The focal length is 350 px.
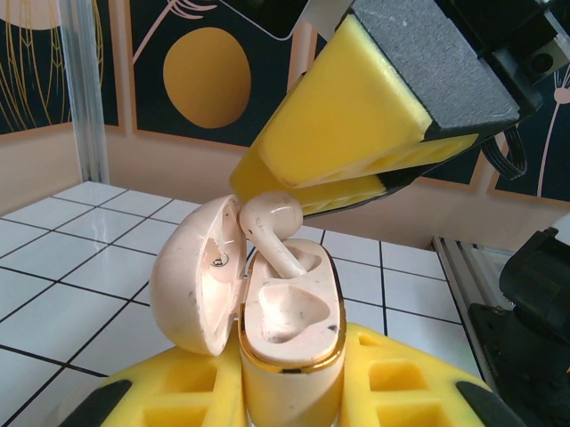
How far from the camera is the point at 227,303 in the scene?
80 millimetres

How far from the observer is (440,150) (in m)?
0.100

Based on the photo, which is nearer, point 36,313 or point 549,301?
point 549,301

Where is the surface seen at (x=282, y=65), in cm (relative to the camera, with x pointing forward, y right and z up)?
(62.3, -0.1, 26.6)

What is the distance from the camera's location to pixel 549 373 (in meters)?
0.343

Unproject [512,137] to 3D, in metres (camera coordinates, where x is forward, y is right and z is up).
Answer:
(0.164, 0.108, 0.037)

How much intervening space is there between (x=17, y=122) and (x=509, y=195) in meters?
0.864

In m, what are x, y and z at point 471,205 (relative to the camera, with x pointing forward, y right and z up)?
(0.638, 0.343, 0.017)

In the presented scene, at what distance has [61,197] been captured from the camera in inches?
25.21

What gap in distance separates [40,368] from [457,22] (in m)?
0.400

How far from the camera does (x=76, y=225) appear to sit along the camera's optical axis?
0.557m

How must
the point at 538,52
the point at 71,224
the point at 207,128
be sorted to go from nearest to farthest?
the point at 538,52 → the point at 71,224 → the point at 207,128

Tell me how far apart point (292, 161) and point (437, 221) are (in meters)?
0.644

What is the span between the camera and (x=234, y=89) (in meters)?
0.657

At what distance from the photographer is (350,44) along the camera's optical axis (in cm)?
7.9

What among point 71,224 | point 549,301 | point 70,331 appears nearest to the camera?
point 549,301

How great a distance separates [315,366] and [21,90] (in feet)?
2.417

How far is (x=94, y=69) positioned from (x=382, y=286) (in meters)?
0.671

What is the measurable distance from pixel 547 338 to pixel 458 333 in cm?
10.4

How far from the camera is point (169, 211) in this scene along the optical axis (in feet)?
2.110

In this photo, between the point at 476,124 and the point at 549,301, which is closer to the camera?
the point at 476,124

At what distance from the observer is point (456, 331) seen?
0.430 m

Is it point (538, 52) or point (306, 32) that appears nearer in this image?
point (538, 52)
